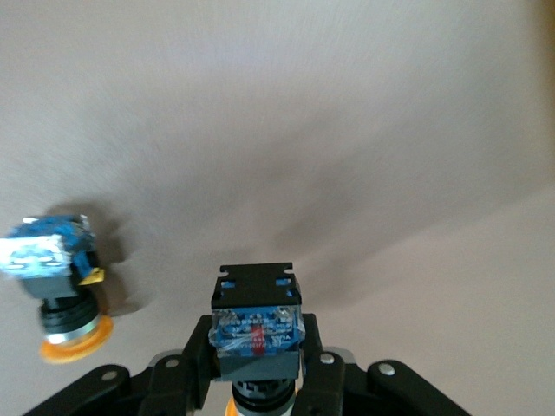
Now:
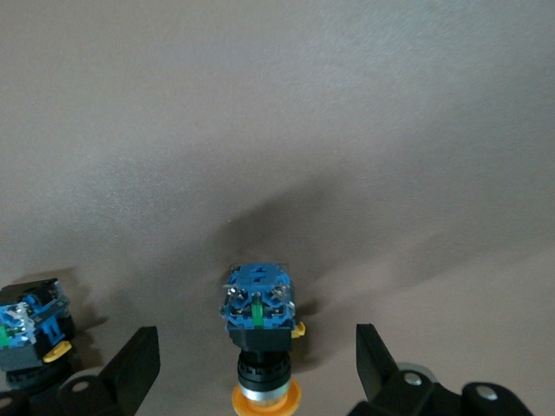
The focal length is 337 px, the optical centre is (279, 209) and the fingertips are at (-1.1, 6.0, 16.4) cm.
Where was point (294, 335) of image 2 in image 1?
[87, 282]
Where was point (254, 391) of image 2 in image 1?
[57, 333]
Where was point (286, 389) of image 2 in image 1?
[92, 328]
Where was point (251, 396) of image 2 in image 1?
[55, 338]
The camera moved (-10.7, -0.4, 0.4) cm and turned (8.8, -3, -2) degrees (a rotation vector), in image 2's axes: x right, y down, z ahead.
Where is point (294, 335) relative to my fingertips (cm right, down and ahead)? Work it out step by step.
In image 1: (87, 282)
Lens distortion: small
With the camera's turn undone = (87, 282) rotated by (-8.8, 3, 2) degrees = (99, 329)
Shift in x = 99 - 294 = -195 px
Pixels from centre = 99 - 279 = -180 px
Depth = (focal length * move right - pixels from centre * move ahead) / shift = (337 * (-10.7) - (-180) * 0.4) / (-195) = (-3605.9 - (-72)) / (-195) = -3533.9 / (-195) = 18.1 cm
Right of the camera = (x - centre x) * depth / focal length = (294 - 279) * 18.1 / 337 = 0.8 cm
Down from the camera = (y - centre y) * depth / focal length = (335 - 209) * 18.1 / 337 = 6.8 cm
From the fingertips = (right, down, depth) - fingertips = (0.8, 6.8, 18.1) - (-1.1, 6.0, 16.4) = (1.9, 0.8, 1.7) cm
Between the fingers? no
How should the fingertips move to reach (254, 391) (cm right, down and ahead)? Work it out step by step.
In image 1: (57, 333)
Lens distortion: small
With the camera's turn undone = (57, 333) rotated by (-8.8, 3, 2) degrees = (62, 382)
Shift in x = 62 - 254 = -192 px
Pixels from centre = 62 - 279 = -217 px
Depth = (focal length * move right - pixels from centre * move ahead) / shift = (337 * (-10.7) - (-217) * 0.4) / (-192) = (-3605.9 - (-86.8)) / (-192) = -3519.1 / (-192) = 18.3 cm
Right of the camera = (x - centre x) * depth / focal length = (254 - 279) * 18.3 / 337 = -1.4 cm
Down from the camera = (y - centre y) * depth / focal length = (391 - 209) * 18.3 / 337 = 9.9 cm
From the fingertips = (right, down, depth) - fingertips = (-1.4, 9.9, 18.3) - (-1.1, 6.0, 16.4) = (-0.3, 3.9, 1.9) cm
Between the fingers? no
